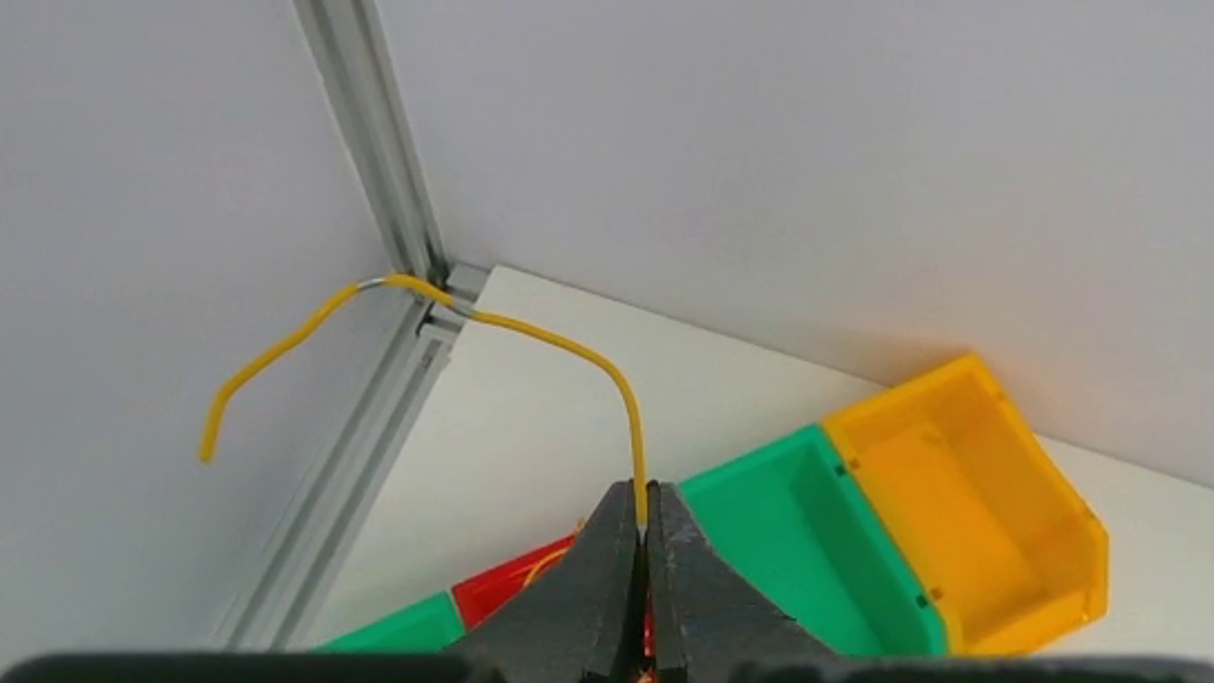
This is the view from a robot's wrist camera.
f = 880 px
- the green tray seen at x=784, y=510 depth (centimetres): 59
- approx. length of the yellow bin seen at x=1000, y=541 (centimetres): 18
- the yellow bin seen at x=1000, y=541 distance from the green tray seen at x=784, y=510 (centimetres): 15
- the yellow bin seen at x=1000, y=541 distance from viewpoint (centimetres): 59
